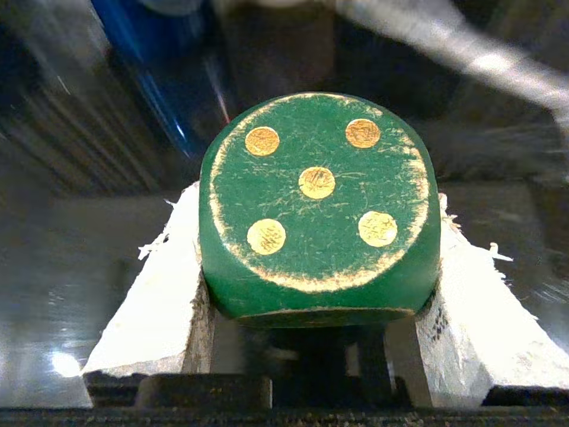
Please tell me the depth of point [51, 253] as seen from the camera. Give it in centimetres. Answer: Approximately 16.4 cm.
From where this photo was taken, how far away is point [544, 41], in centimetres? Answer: It's roughly 20.0 cm from the lens.
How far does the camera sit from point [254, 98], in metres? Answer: Looks like 0.193 m.
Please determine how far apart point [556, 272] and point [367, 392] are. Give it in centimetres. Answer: Around 9.0 cm, point to point.
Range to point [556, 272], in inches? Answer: Point [556, 272] sits about 6.0 in away.
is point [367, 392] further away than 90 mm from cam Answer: yes
